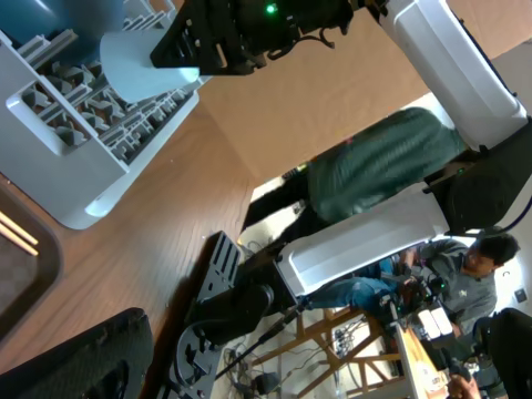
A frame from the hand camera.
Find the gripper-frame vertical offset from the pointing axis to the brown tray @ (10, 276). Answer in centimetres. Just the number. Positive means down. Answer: 12.4
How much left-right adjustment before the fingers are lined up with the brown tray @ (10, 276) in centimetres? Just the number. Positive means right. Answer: -26.9
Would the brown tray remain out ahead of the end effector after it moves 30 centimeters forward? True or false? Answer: False
